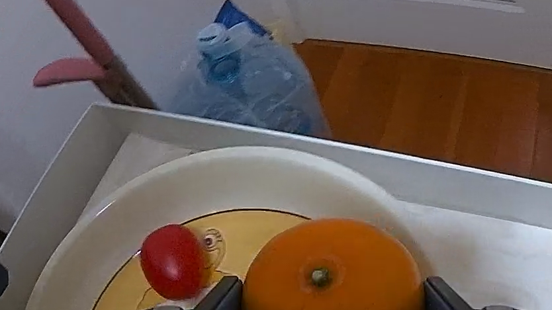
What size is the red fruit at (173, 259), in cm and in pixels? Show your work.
True size ≈ 3.5 cm
Edge pixels: (162, 226), (186, 298)
Size in the image = √((186 - 162)² + (298 - 226)²) = 76 px
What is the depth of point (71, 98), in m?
0.77
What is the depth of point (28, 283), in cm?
23.2
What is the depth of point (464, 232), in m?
0.22
